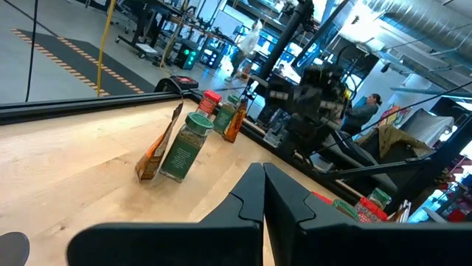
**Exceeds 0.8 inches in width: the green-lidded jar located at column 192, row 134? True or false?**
True

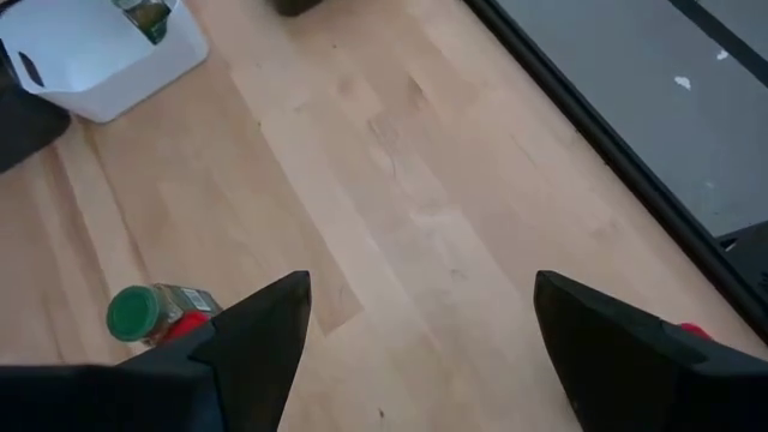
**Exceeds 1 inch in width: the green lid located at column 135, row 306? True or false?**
True

